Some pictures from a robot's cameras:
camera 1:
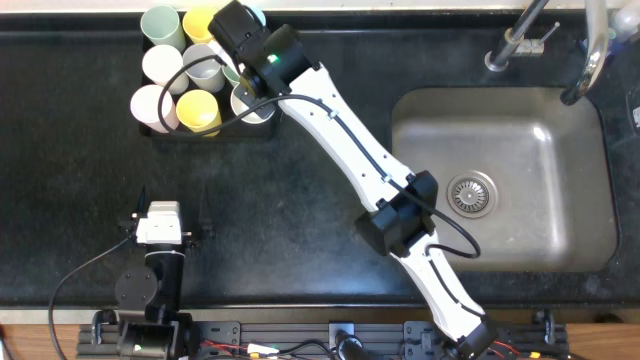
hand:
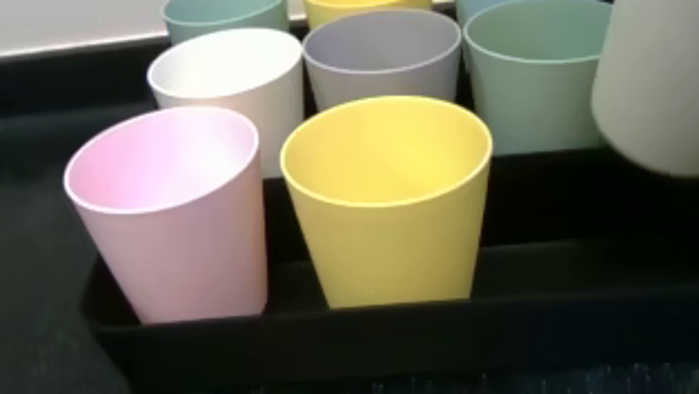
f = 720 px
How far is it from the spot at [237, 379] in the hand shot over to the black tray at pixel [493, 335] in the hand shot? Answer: approximately 10.1 cm
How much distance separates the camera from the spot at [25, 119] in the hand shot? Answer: approximately 50.0 cm
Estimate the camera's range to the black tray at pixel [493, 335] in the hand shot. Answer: approximately 27.0 cm
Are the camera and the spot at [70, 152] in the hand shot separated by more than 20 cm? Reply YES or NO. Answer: YES
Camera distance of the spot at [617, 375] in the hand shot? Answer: approximately 28.3 cm
